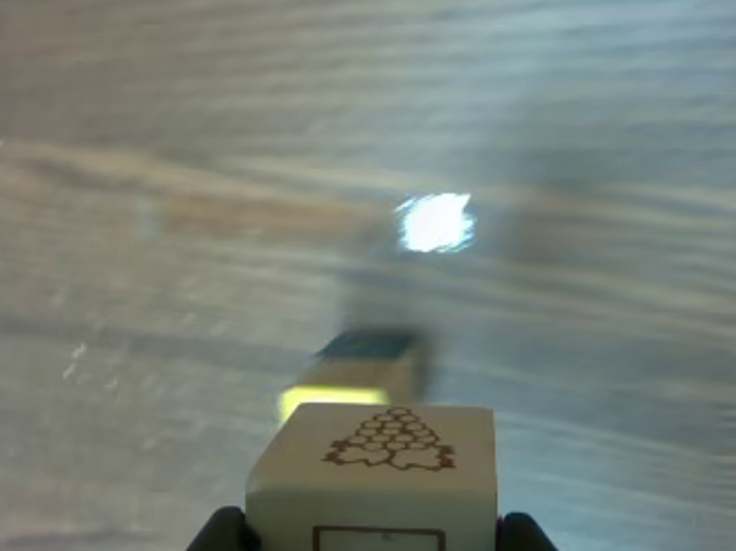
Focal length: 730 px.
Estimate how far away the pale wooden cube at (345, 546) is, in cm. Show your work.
Physical span ≈ 2.7 cm
Edge pixels: (261, 545), (493, 548)
Span in pixels = √((493 − 261)² + (548 − 545)²) = 232 px
Distance = focal length × physical span ÷ span in pixels = 730 × 2.7 ÷ 232 = 8.5 cm
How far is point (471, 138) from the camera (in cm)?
25.5
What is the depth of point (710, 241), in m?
0.24
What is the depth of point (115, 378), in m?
0.30
